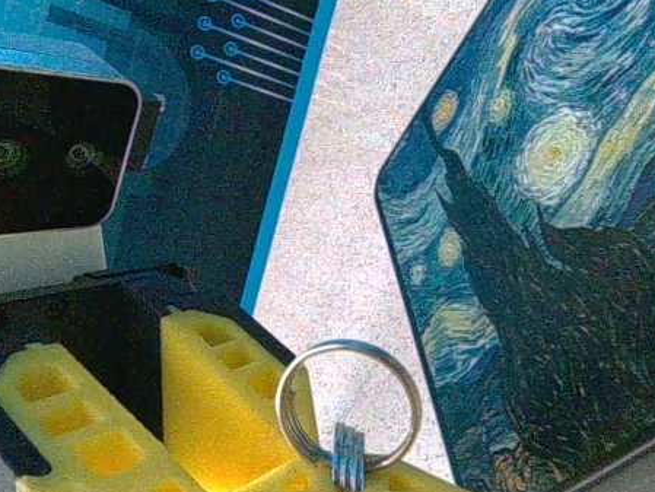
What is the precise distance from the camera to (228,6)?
749 mm

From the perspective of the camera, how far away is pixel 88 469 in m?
0.104

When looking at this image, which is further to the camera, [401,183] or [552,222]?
[401,183]

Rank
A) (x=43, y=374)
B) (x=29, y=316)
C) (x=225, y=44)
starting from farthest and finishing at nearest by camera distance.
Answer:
1. (x=225, y=44)
2. (x=29, y=316)
3. (x=43, y=374)

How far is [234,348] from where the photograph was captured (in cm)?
15.1

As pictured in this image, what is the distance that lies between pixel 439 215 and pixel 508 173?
0.039 m

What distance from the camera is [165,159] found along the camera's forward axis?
74.8cm

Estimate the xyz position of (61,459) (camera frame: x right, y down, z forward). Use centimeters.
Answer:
(-4.8, 3.9, 10.3)

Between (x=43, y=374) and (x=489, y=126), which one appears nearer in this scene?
(x=43, y=374)

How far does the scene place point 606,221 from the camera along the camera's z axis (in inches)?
6.00

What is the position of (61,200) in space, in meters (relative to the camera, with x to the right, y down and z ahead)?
(-0.067, -0.011, 0.147)

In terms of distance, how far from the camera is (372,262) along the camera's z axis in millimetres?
454

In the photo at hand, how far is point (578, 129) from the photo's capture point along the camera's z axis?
170 mm

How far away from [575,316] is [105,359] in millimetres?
133

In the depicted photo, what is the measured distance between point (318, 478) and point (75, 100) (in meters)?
0.103

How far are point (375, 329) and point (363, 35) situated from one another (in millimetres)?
318

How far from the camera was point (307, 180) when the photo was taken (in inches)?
25.30

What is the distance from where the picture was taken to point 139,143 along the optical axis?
15.5cm

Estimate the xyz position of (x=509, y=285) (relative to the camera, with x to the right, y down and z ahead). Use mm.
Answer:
(58, 13, 181)

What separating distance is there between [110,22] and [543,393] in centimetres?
70.4

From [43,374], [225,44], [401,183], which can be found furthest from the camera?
[225,44]

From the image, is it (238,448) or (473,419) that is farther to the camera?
(473,419)
